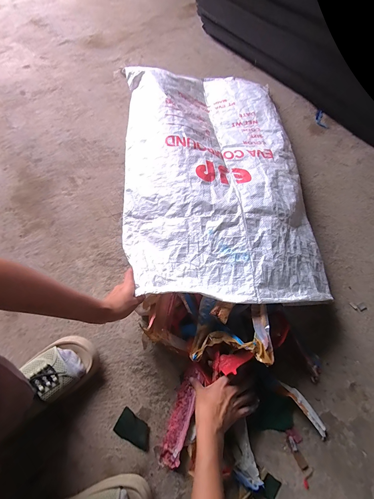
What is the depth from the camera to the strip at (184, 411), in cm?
46.8
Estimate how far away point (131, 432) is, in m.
0.455
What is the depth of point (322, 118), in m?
0.849
